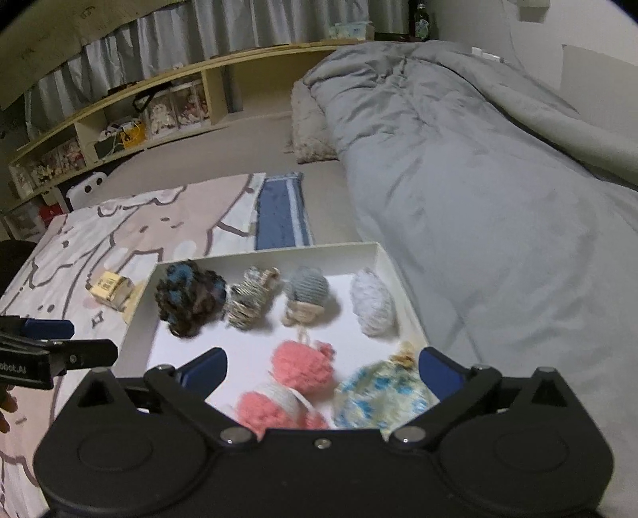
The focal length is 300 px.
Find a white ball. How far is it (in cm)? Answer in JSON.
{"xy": [373, 303], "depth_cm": 31.7}
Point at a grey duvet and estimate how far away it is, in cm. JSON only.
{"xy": [479, 199], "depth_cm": 28.3}
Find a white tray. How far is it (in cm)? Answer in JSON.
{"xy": [403, 287], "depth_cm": 35.1}
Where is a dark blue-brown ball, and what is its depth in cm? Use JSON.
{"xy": [191, 299], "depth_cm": 32.1}
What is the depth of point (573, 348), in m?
0.14
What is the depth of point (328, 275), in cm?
40.8
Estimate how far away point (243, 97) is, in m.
1.17
